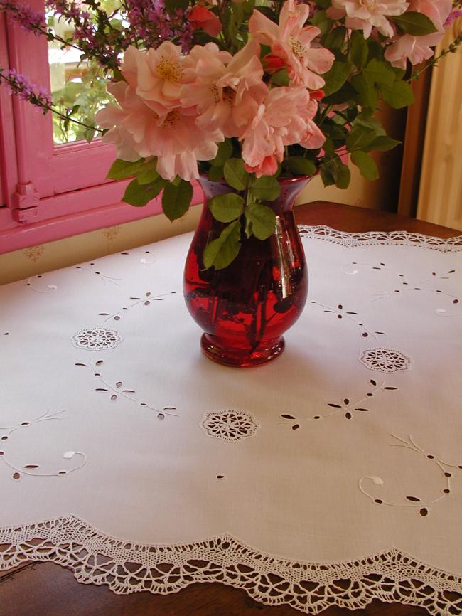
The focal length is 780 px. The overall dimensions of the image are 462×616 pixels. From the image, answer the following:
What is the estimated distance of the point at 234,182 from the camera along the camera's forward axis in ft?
2.86

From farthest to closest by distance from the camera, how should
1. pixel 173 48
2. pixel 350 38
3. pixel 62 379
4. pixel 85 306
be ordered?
pixel 85 306 → pixel 62 379 → pixel 350 38 → pixel 173 48

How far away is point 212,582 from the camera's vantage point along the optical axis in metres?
0.74

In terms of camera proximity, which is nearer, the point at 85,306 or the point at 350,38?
the point at 350,38

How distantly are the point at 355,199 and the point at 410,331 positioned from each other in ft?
3.66

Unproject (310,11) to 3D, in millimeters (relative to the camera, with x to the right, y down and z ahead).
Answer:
(91, -337, 883)

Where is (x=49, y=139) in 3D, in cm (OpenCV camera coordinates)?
(-33, -31, 141)

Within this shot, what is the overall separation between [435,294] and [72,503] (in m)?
0.76

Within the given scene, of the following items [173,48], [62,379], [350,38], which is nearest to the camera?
[173,48]

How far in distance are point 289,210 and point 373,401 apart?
274 mm

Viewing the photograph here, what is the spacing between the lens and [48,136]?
1.41 metres

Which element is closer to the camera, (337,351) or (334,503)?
(334,503)

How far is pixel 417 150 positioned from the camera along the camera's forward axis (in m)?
2.22

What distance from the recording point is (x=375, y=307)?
1275 mm

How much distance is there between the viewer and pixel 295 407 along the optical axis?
1002 millimetres

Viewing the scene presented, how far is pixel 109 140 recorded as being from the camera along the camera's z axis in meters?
0.82

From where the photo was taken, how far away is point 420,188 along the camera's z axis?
2221mm

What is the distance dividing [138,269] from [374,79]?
637mm

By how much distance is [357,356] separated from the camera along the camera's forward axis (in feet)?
3.69

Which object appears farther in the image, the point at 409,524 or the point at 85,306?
the point at 85,306

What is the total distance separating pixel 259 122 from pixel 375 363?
48 cm

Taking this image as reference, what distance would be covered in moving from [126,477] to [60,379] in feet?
0.80

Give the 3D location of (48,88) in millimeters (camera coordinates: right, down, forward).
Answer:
(-326, -392, 1389)
